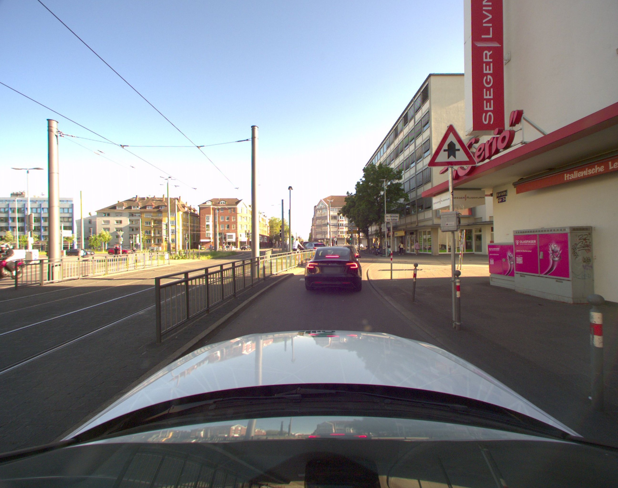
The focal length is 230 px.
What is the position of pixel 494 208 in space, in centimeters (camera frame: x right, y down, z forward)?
(617, -116, 790)

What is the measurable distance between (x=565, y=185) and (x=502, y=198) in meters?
1.84

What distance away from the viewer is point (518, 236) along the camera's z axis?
6.43 meters

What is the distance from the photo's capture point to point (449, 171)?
13.5 feet

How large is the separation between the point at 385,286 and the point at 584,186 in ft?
17.5

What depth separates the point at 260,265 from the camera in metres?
8.41

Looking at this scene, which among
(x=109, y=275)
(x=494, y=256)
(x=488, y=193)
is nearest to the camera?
(x=494, y=256)

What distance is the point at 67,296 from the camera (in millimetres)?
6800

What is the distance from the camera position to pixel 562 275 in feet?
17.5

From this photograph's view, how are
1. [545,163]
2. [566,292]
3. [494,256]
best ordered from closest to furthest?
[566,292] < [545,163] < [494,256]

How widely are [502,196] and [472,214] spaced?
20476 mm

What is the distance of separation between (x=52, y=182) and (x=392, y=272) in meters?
15.1

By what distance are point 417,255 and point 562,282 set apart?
2130 centimetres

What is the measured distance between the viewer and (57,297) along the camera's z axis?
21.8ft

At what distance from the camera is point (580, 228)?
523cm

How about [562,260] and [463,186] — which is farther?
[463,186]

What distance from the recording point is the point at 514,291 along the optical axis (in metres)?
6.51

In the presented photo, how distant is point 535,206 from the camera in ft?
21.3

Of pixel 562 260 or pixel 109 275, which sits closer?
pixel 562 260

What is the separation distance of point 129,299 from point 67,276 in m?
5.90

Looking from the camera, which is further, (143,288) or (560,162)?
(143,288)

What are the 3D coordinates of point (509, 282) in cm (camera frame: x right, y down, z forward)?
(594, 119, 701)

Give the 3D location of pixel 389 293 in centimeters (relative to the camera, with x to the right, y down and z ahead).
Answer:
(224, 149, 684)
